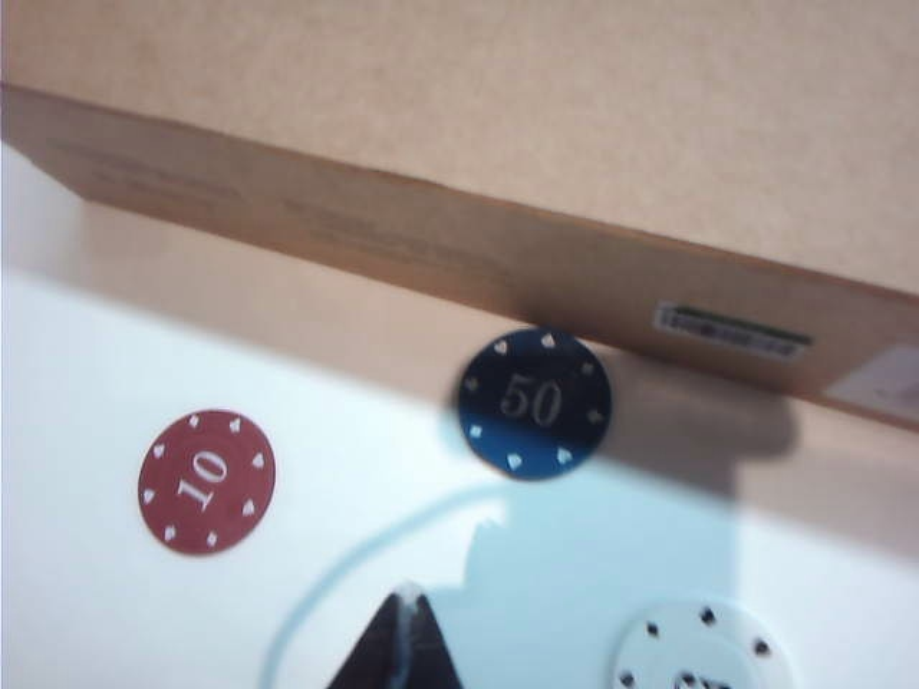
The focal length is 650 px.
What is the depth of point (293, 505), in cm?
17.1
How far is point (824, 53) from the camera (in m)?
0.105
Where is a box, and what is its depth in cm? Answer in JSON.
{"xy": [675, 183], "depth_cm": 10.4}
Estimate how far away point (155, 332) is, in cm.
19.2
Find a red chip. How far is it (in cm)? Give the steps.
Pixel: (206, 484)
Edges: (206, 411), (206, 553)
Apparent size = 553 - 411 = 142 px
Actual size ~ 3.7 cm
Depth = focal length * actual size / apparent size = 650 * 3.7 / 142 = 16.9 cm
